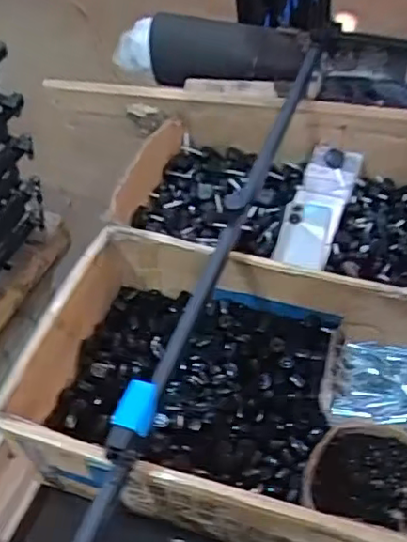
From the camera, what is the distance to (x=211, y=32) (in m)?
1.184

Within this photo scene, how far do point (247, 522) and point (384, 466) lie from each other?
214mm

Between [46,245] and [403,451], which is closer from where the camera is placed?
[403,451]

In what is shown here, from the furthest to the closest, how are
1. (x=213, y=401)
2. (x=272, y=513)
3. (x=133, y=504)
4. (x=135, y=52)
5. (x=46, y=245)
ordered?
(x=46, y=245)
(x=135, y=52)
(x=213, y=401)
(x=133, y=504)
(x=272, y=513)

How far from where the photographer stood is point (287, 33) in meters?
1.188

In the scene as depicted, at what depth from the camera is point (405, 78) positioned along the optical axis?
1.058m

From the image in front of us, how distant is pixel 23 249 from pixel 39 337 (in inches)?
51.04

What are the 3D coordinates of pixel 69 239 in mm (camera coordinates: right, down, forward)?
(-463, -105, 2187)

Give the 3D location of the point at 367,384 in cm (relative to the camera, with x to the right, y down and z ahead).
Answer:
(23.5, 16.2, 86.4)

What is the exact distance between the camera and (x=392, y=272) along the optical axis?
99.0 cm

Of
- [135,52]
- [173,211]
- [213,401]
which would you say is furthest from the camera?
[135,52]

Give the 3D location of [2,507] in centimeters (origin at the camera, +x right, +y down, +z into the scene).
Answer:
(-28.8, 33.7, 85.6)

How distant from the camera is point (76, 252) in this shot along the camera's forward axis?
2255 millimetres

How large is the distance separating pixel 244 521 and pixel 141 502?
0.141m

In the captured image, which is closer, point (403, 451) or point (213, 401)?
point (403, 451)

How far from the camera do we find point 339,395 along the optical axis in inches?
34.05

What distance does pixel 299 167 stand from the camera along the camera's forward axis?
1.149 metres

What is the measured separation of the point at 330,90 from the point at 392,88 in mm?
104

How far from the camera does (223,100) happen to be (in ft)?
3.667

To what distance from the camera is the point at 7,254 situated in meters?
1.973

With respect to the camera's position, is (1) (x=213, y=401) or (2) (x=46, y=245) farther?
(2) (x=46, y=245)

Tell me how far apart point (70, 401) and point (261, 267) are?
0.323m

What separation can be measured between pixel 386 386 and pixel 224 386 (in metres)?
0.230
